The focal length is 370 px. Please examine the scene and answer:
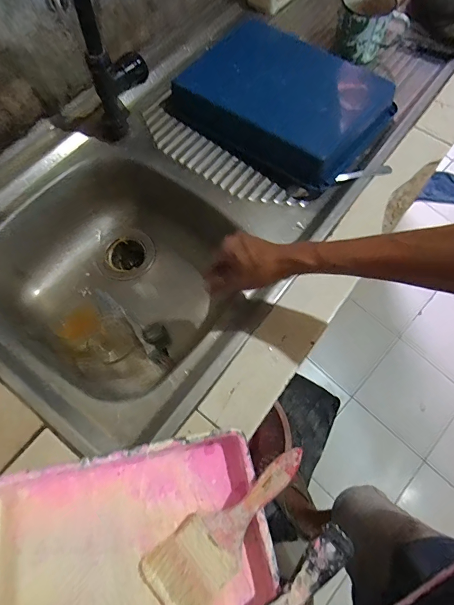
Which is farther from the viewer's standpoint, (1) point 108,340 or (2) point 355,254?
(1) point 108,340

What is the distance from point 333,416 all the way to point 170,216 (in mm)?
944

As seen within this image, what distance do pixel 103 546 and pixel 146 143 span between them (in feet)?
1.937

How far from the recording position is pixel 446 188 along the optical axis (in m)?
1.652

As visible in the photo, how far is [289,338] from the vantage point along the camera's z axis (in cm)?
49.2

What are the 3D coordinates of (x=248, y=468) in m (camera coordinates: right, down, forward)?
(0.020, 0.156, 0.344)

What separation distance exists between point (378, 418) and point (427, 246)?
3.672 feet

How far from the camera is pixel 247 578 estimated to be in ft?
1.105

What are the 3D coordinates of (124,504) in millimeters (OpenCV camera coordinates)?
(-101, 199, 361)

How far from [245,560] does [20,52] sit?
71.6 cm

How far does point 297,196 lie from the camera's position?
23.40 inches

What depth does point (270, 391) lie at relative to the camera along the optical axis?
45.7 cm

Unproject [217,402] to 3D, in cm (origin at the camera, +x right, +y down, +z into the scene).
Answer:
(-1.2, 12.4, 45.6)

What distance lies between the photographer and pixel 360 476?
4.181ft

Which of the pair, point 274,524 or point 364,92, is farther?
point 274,524

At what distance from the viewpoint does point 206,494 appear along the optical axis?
36.0 cm

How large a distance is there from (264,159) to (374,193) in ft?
0.604

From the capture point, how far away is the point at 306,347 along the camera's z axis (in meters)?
0.487

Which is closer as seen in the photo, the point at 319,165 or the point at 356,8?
the point at 319,165

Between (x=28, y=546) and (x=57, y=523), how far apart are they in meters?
0.033

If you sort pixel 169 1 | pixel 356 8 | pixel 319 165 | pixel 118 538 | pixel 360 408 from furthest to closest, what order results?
pixel 360 408
pixel 169 1
pixel 356 8
pixel 319 165
pixel 118 538

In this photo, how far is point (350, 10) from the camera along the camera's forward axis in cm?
64.0

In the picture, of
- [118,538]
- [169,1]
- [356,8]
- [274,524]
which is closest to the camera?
[118,538]
